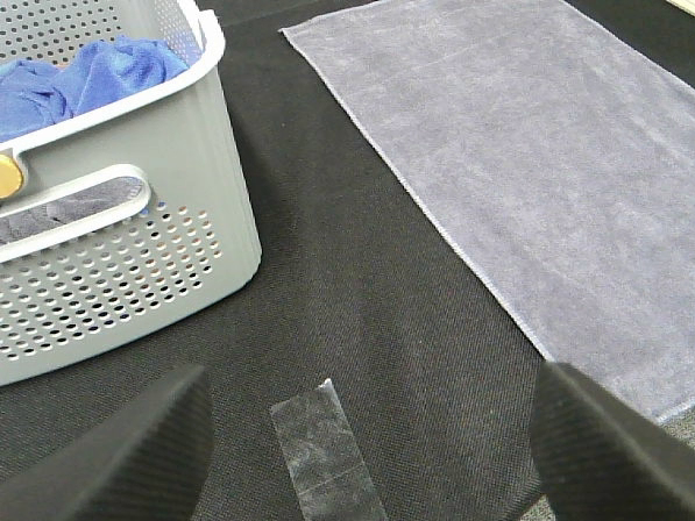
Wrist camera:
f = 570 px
For alignment with the grey cloth at (580, 177), is a left correction of the hand required?
=> No
Forward distance along the gripper's axis, fingertips to the grey cloth at (580, 177)? Give it in cm. Just the number.
=> 40.0
